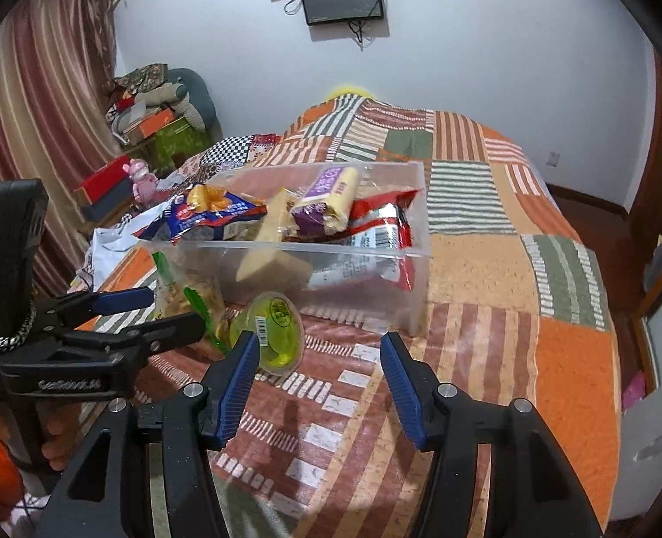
Question: Where along the depth axis is the patchwork quilt at pixel 478,267, counting from the camera?
A) 2018 millimeters
B) 221 millimeters
C) 966 millimeters
D) 462 millimeters
Answer: B

Question: What's the straight distance from the patchwork quilt at pixel 478,267 over to the bin at pixel 369,262?
A) 205 millimeters
B) 329 millimeters
C) 128 millimeters
Answer: C

Question: Depth estimate for the bin at pixel 369,262, please.
A) 262 millimeters
B) 159 millimeters
C) 59 millimeters
D) 97 millimeters
Answer: B

Question: Looking at this photo, what's the depth of the green jelly cup at pixel 278,332?
A) 76 millimeters
B) 117 millimeters
C) 50 millimeters
D) 179 millimeters
Answer: D

Question: What is the depth value of the spot at 495,116?
A) 2038 millimeters
B) 616 millimeters
C) 1121 millimeters
D) 339 millimeters
Answer: C

Question: For this image, determine the depth of the spot at 240,469.
A) 120 millimeters
B) 230 millimeters
C) 63 millimeters
D) 33 millimeters
Answer: A

Question: how far is the green jelly cup at pixel 278,332 from the spot at 495,116 in real life
A) 7547 millimeters
B) 3490 millimeters
C) 746 millimeters
D) 1614 millimeters
Answer: D

Question: Compared with the spot at 377,454, is the spot at 189,245 farther from the camera?
A) No
B) Yes
Answer: B

